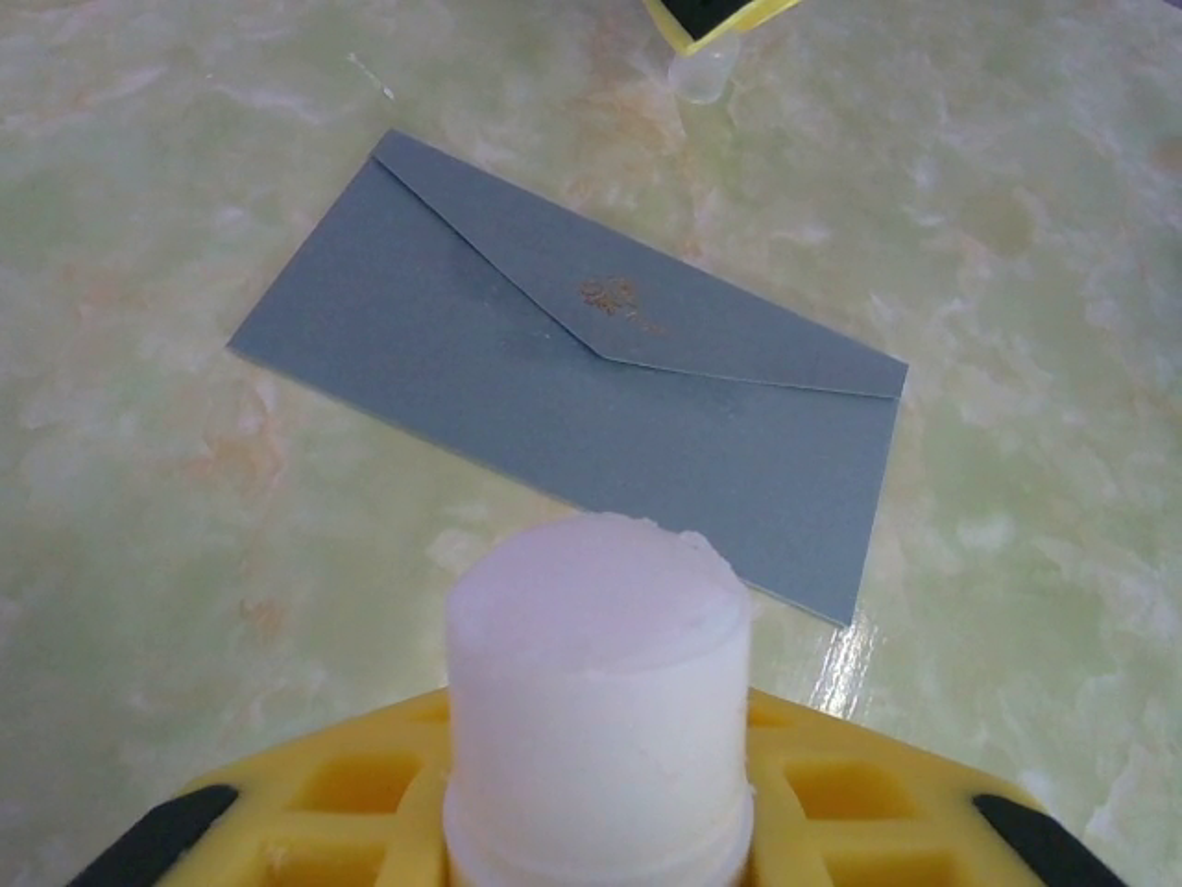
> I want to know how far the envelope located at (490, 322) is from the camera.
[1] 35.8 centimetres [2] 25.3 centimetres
[2] 25.3 centimetres
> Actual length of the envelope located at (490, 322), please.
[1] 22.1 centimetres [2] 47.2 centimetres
[1] 22.1 centimetres
